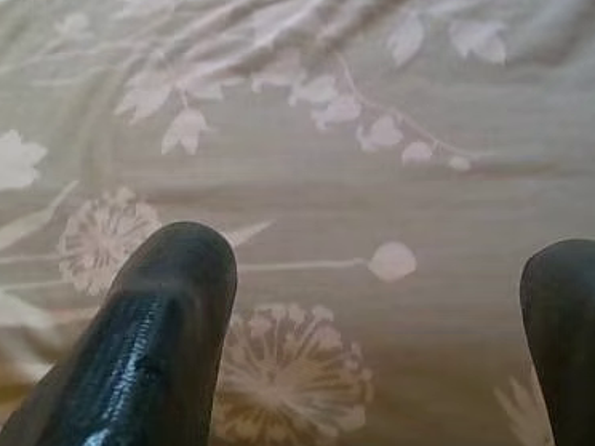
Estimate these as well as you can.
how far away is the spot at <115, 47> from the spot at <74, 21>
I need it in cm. Approx. 3.9cm.
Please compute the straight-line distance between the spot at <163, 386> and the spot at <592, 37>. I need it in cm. Approx. 36.6cm.
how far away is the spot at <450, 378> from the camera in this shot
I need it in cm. Approx. 29.7cm.
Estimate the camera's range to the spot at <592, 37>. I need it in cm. Approx. 35.8cm.
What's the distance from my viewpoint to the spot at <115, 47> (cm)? Approx. 40.4cm.
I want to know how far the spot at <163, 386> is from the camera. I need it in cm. Approx. 6.4cm.
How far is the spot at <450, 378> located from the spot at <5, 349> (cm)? Approx. 21.9cm.
